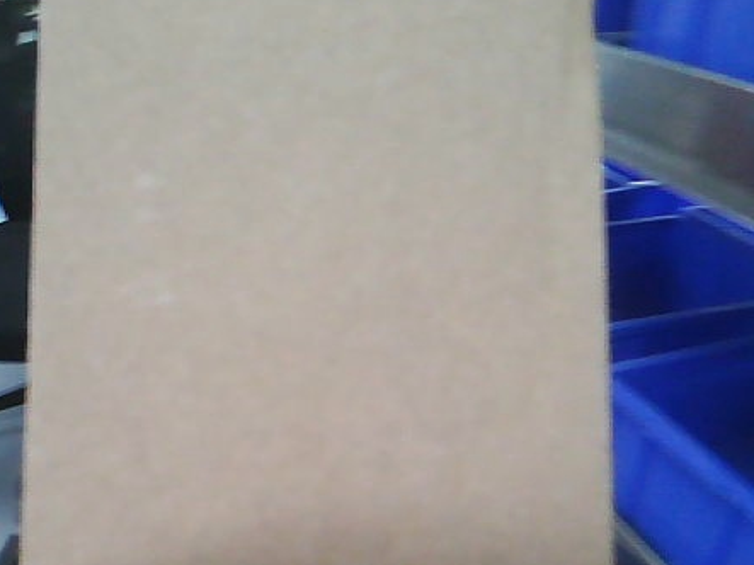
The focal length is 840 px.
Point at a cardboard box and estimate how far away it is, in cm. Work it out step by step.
Position in the image: (317, 370)
Edges: (29, 386), (608, 386)
Span in pixels = 608 − 29 = 579 px
Physical span ≈ 5.1 cm
Depth = focal length × physical span / span in pixels = 840 × 5.1 / 579 = 7.4 cm
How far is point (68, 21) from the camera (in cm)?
7.6
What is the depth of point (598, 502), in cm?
7.5
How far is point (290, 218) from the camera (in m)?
0.07
